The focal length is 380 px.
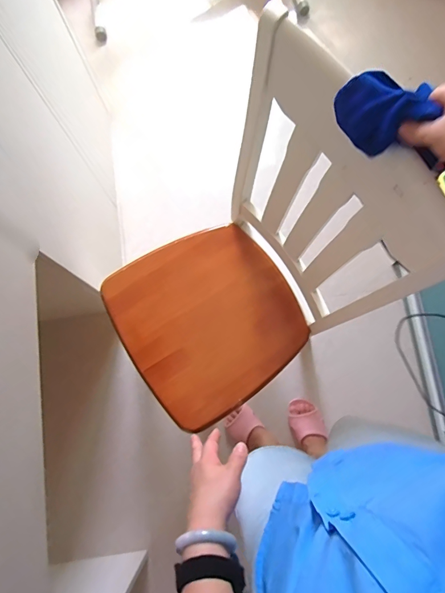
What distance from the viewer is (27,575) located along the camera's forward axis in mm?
549

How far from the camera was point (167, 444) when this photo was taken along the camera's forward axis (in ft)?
4.019

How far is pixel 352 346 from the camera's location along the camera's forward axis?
1.153 metres

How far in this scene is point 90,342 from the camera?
1.143 metres

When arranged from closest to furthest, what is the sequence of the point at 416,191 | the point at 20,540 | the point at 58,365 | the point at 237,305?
1. the point at 416,191
2. the point at 20,540
3. the point at 237,305
4. the point at 58,365

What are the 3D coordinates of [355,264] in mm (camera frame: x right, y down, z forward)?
(427, -103, 1217)

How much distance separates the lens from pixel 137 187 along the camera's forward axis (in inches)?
53.54

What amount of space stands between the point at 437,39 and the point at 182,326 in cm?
163.2

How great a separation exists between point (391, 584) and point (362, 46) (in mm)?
1778

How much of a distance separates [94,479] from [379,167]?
3.692ft

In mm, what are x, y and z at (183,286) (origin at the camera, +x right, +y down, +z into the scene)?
(-86, -22, 857)

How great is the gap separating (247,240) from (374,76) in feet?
1.615

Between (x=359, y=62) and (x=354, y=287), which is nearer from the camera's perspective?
(x=354, y=287)

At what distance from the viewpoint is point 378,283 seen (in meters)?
1.189

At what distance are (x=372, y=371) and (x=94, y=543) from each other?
96.0cm

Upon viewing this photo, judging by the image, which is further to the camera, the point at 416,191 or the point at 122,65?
the point at 122,65

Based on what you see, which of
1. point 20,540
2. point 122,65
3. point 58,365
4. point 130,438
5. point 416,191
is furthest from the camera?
point 122,65

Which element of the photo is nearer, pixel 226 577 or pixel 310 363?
pixel 226 577

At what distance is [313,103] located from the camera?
545mm

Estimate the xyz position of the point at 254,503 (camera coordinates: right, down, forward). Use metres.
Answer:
(0.054, 0.347, 0.624)

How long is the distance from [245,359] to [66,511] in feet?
2.335

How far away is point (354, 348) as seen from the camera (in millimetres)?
1152

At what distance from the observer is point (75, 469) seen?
111.1 cm
